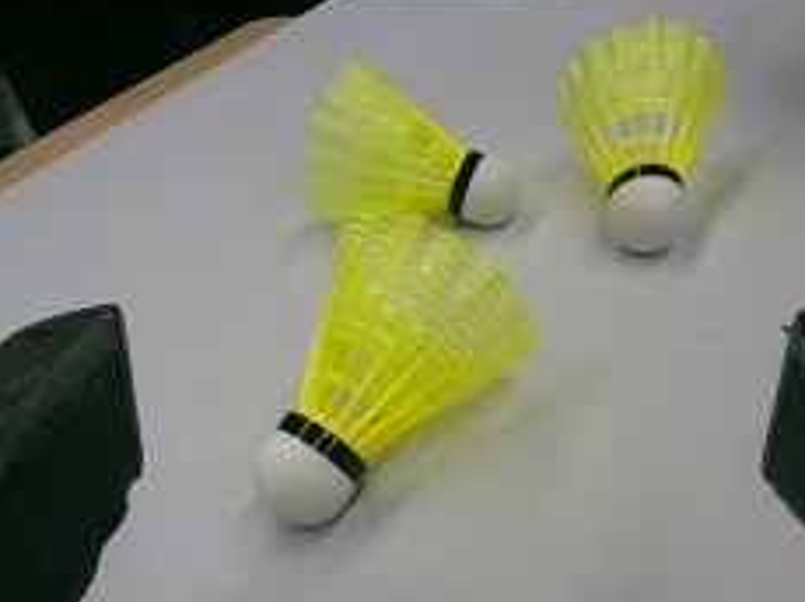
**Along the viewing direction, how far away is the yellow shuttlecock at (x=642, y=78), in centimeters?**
27.4 cm

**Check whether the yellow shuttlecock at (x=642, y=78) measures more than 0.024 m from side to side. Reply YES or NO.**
YES

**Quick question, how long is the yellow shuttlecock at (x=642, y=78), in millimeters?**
76 mm

